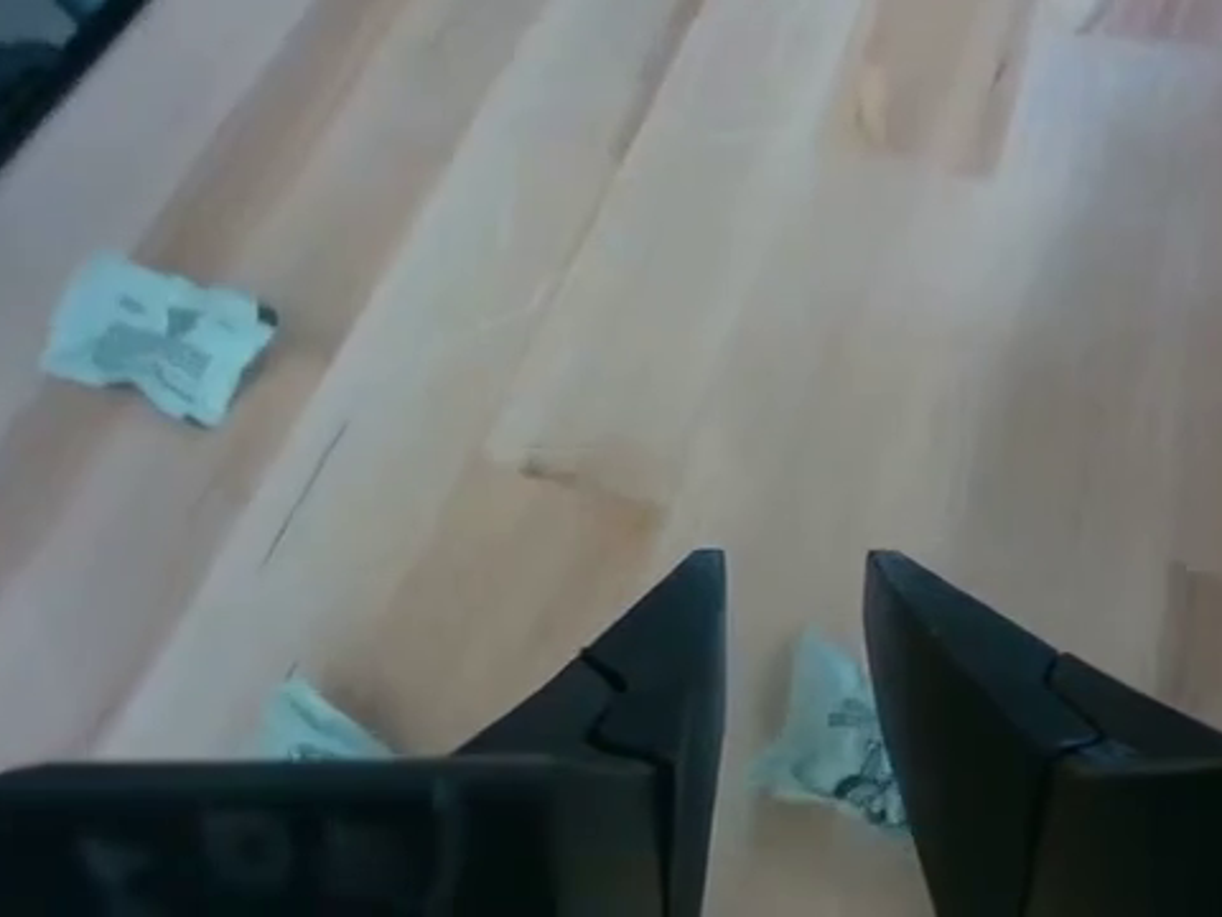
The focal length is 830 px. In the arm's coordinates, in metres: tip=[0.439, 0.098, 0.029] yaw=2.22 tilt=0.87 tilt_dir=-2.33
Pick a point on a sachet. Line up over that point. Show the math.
Sachet: pixel (821, 734)
Where the gripper would land: (834, 659)
Gap right in the picture ≈ -0.003 m
Gap up in the picture ≈ -0.012 m
Picture right, in the arm's axes = (cos(yaw), sin(yaw)) = (cos(2.22), sin(2.22)) = (-0.605, 0.797)
Picture up, in the arm's axes = (-sin(yaw), cos(yaw)) = (-0.797, -0.605)
Move = gap right · picture right + gap up · picture up = -0.003 · (-0.605, 0.797) + (-0.012) · (-0.797, -0.605) = (0.011, 0.005) m
Goal = tip + move = (0.439, 0.098) + (0.011, 0.005) = (0.450, 0.103) m
Distance to move = √(0.011² + 0.005²) = 0.012 m
Lined up before moving (within 0.02 m)? 0.012 < 0.02, so yes
